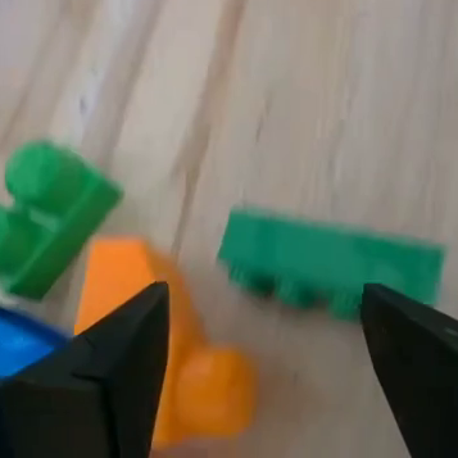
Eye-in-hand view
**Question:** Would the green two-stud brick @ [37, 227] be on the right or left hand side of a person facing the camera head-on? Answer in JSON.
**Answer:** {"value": "right"}

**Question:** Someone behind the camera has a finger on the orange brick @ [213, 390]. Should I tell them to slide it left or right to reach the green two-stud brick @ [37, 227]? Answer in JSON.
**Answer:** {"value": "left"}

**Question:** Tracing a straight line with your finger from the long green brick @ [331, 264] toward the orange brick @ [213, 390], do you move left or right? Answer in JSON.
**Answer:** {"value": "left"}

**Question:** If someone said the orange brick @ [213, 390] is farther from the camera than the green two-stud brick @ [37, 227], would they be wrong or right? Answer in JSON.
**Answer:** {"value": "wrong"}

